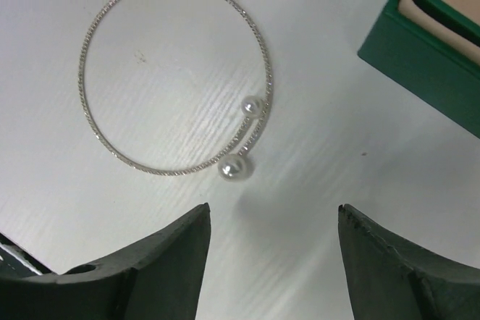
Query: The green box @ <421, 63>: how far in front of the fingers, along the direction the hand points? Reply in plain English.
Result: To be level with the green box @ <421, 63>, the gripper must still advance 1.3 in.
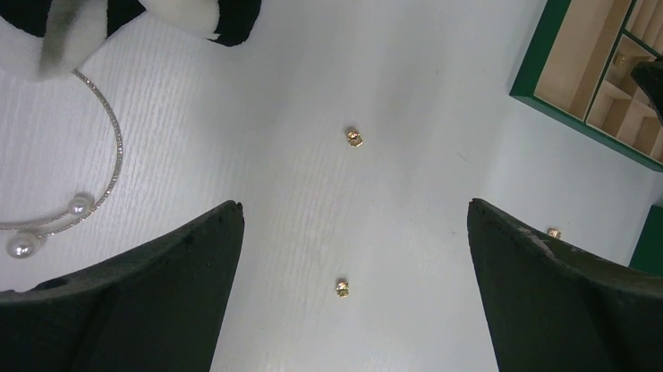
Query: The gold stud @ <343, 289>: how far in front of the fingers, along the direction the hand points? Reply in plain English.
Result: To be level with the gold stud @ <343, 289>, the gripper must still advance 1.4 in.
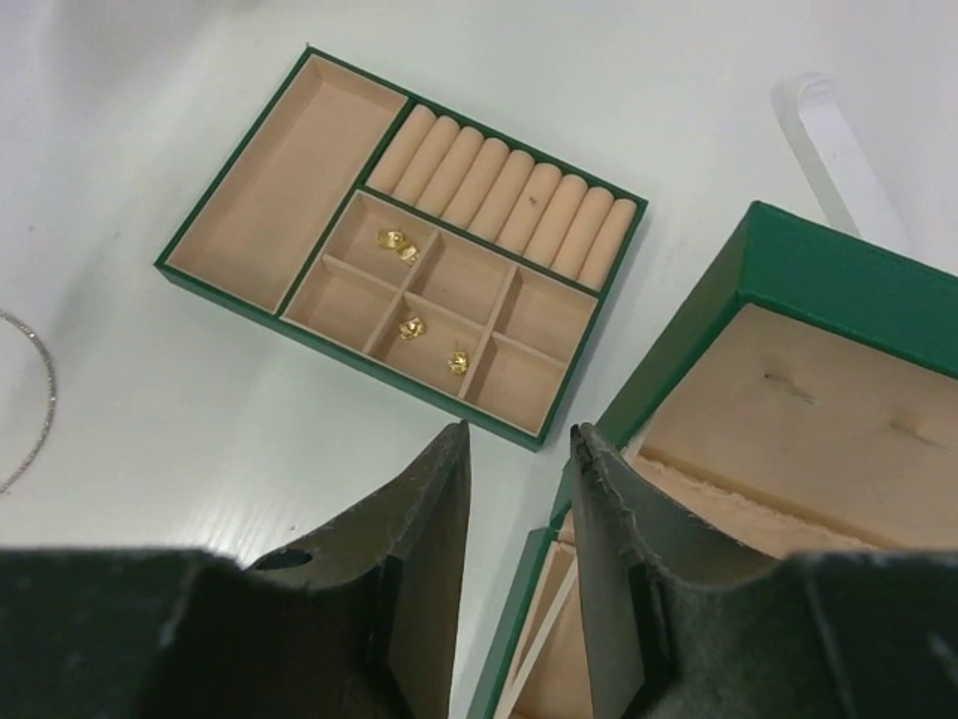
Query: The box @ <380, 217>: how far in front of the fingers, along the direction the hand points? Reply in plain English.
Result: To be level with the box @ <380, 217>, the gripper must still advance 8.3 in.
